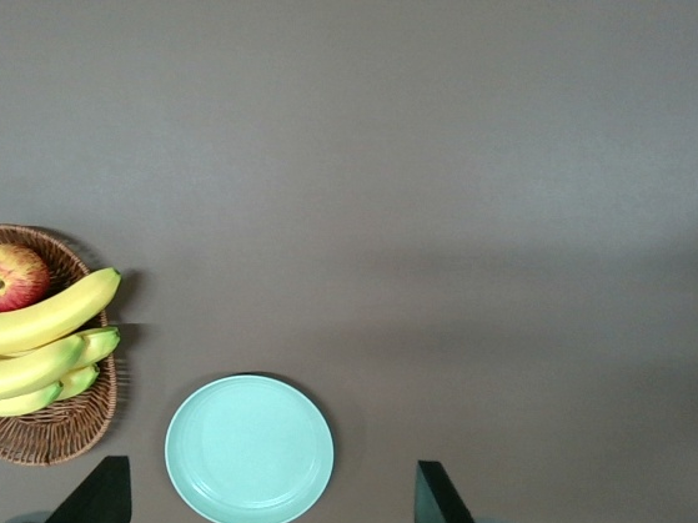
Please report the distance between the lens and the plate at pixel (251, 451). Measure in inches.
~23.2 inches
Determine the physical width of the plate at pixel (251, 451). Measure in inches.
~7.9 inches
